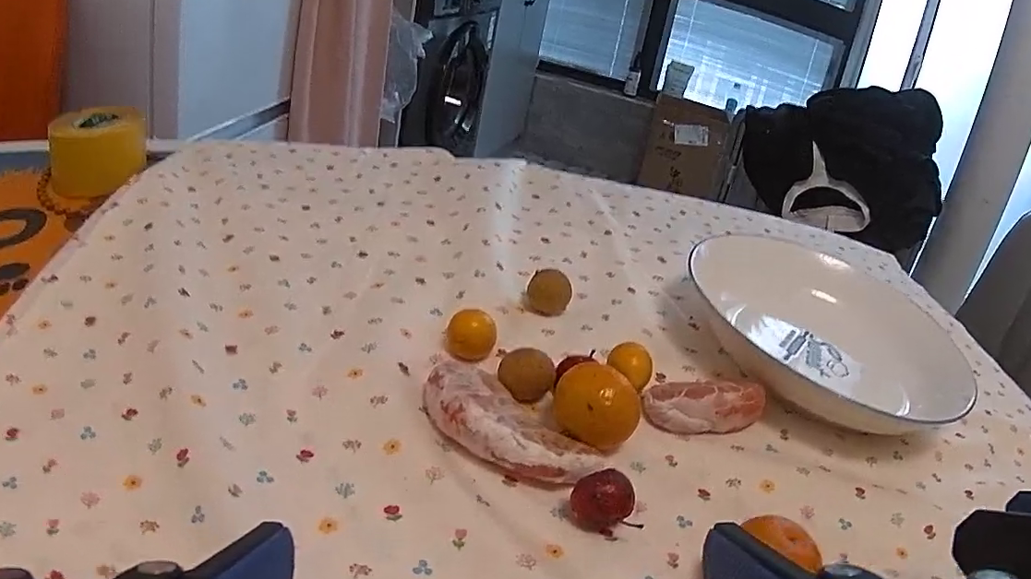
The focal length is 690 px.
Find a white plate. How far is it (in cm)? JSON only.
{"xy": [848, 348], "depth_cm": 42.7}
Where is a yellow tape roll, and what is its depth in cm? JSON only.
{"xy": [100, 145], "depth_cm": 41.5}
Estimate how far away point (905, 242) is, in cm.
115.9
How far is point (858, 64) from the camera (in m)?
2.21
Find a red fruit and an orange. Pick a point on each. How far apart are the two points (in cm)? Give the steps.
Red fruit: pixel (602, 499), depth ≈ 25.9 cm
Orange: pixel (597, 407), depth ≈ 29.2 cm
Offset in the image plane ≈ 3.4 cm
Depth offset = 29.2 − 25.9 = 3.3 cm
Total distance = √(offset in the image plane² + depth offset²) = √(3.4² + 3.3²) = 4.7 cm
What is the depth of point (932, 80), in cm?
151.9
